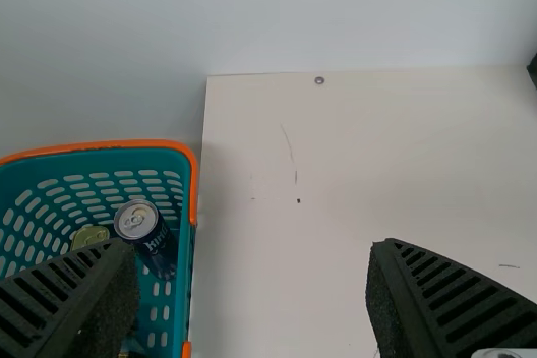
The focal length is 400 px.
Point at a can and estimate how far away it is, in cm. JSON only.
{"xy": [91, 234], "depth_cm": 59.5}
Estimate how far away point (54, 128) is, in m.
0.694
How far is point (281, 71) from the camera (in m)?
0.601
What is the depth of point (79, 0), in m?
0.495
